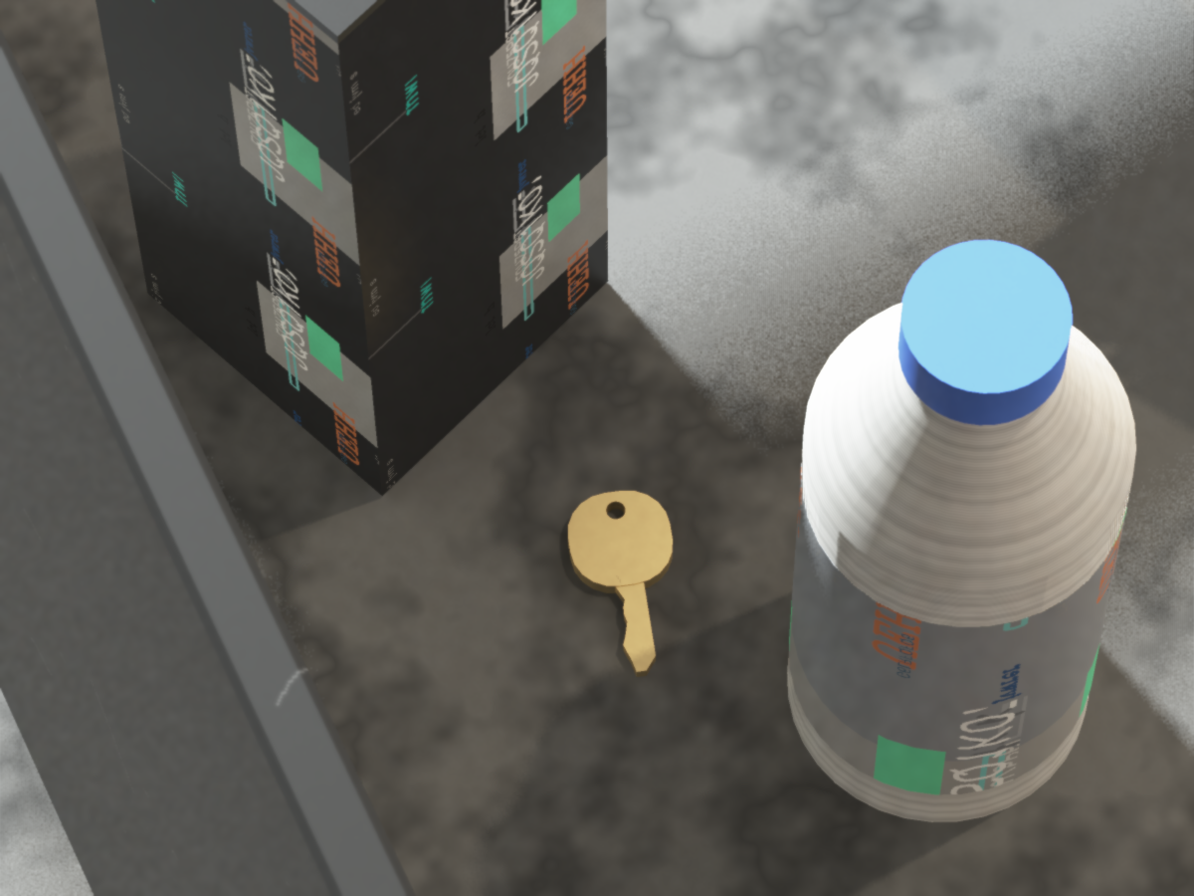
> Depth check: which is nearer the camera, the spot at <210, 445> or the bottle at <956, 539>?
A. the spot at <210, 445>
B. the bottle at <956, 539>
B
> Check: the key at <624, 560> nearer than 46 centimetres to camera?
A. Yes
B. No
B
> From where this photo was taken, how far away is the spot at <448, 102>?
A. 212 centimetres
B. 145 centimetres
C. 310 centimetres
D. 99 centimetres
D
